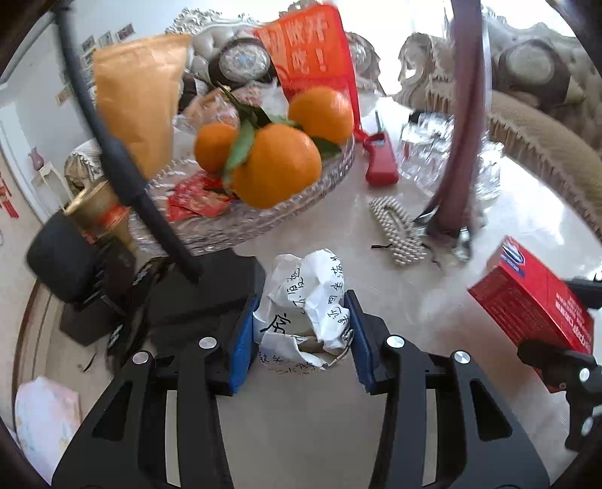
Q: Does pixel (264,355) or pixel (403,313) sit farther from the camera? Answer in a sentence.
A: The more distant is pixel (403,313).
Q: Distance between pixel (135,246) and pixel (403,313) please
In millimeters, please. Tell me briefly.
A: Roughly 282 millimetres in a straight line.
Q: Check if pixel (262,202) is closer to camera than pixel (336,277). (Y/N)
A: N
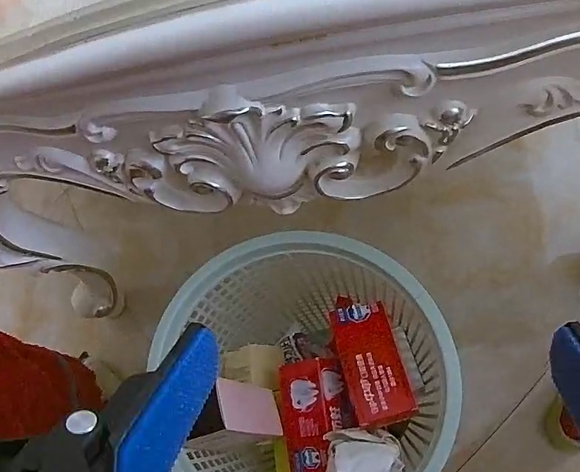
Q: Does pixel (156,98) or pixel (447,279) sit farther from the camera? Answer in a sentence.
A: The more distant is pixel (447,279).
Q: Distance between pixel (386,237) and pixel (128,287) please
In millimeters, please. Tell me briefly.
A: Roughly 391 millimetres in a straight line.
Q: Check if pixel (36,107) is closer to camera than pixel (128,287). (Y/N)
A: Y
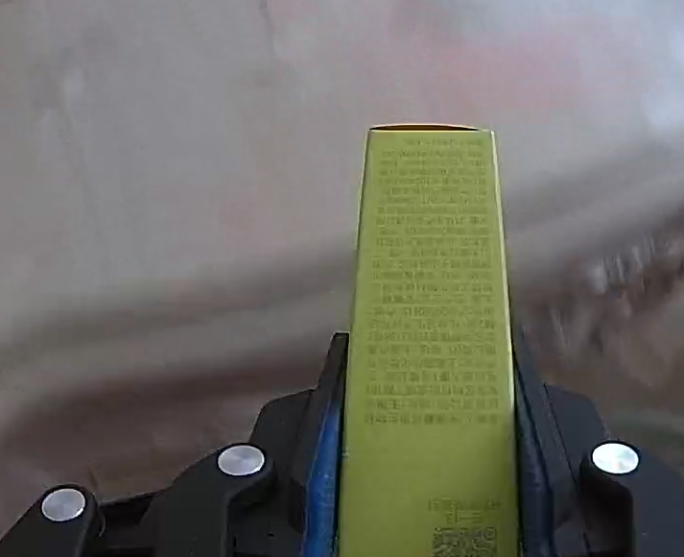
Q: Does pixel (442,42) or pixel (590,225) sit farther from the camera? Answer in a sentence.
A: The more distant is pixel (442,42).
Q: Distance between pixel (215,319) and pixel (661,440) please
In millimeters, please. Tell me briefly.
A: Roughly 344 millimetres in a straight line.
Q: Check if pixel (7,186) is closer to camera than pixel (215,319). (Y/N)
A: N
